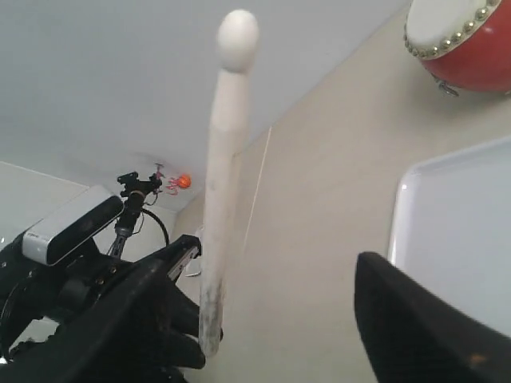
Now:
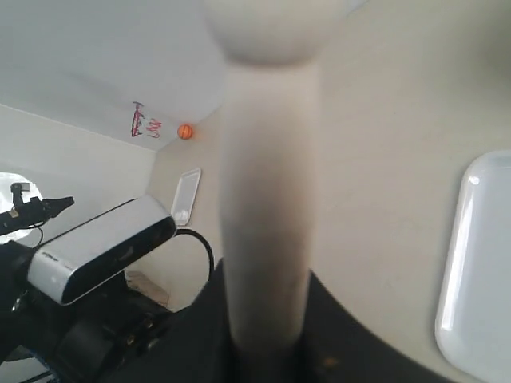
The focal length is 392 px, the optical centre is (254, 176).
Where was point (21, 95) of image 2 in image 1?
[57, 161]
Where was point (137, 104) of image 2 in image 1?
[158, 166]
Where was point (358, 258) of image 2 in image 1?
[330, 269]
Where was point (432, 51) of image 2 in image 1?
[379, 95]
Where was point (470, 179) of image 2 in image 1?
[402, 187]
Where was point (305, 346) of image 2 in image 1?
on the gripper
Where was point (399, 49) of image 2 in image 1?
[358, 96]
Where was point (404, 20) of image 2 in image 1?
[361, 74]
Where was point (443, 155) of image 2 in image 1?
[386, 173]
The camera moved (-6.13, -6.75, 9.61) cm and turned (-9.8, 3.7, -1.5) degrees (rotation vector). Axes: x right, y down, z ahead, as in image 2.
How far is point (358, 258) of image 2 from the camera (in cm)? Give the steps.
Match in image 1: (330, 269)
Lens distortion: small
Corrected for the turn = (330, 269) rotated by (9.8, -3.7, 1.5) degrees = (301, 201)
Disparity in x = 301 - 358 = -57 px
Pixels from centre = 301 - 254 = 47 px
Depth = (focal length · move right - pixels from centre · move ahead) / disparity = (392 · (-6.13) - 47 · 9.61) / (-57) = (-2402.96 - 451.67) / (-57) = -2854.63 / (-57) = 50.1 cm
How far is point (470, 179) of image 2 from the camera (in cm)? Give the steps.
Match in image 1: (402, 187)
Lens distortion: small
Corrected for the turn = (402, 187) rotated by (9.8, -3.7, 1.5) degrees = (375, 124)
Disparity in x = 375 - 470 = -95 px
Pixels from centre = 375 - 254 = 121 px
Depth = (focal length · move right - pixels from centre · move ahead) / disparity = (392 · (-6.13) - 121 · 9.61) / (-95) = (-2402.96 - 1162.81) / (-95) = -3565.77 / (-95) = 37.5 cm
